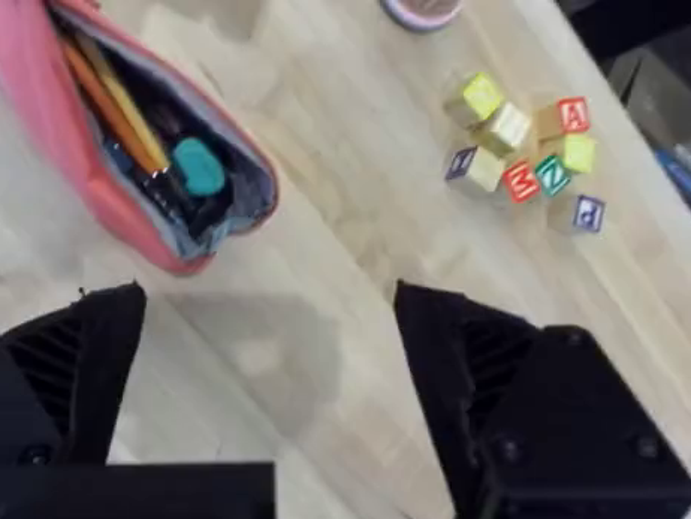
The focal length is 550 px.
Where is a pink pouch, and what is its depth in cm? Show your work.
Pixel: (18, 39)
Endpoints: (63, 169), (168, 65)
Span in the image = sqrt((168 - 63)^2 + (169 - 65)^2) = 148 px
Actual span ≈ 8.9 cm
Distance = focal length * actual span / span in the image = 550 * 8.9 / 148 = 33.1 cm
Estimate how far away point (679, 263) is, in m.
0.543
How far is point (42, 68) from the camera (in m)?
0.307
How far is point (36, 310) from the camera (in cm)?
38.1
